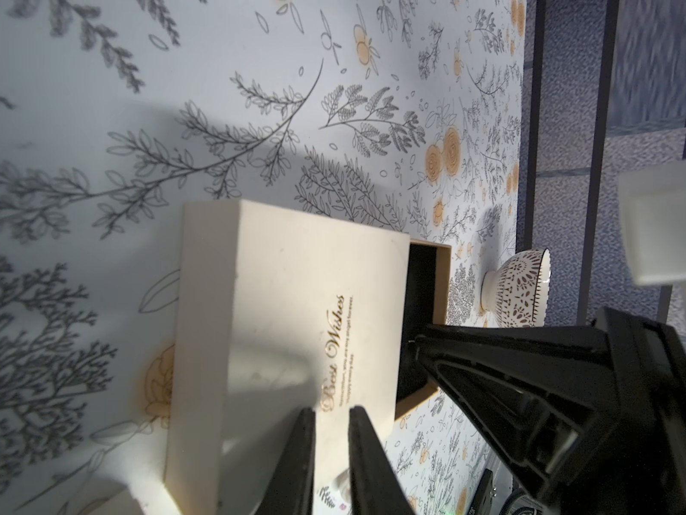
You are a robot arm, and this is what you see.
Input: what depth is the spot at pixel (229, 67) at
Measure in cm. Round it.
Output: 10
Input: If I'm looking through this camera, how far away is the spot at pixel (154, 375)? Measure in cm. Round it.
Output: 9
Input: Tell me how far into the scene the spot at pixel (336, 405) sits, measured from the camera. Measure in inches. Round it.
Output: 4
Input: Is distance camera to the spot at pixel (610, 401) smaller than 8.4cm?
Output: no
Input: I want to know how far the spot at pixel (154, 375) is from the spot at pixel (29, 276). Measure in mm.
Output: 43
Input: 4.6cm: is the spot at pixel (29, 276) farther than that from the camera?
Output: yes
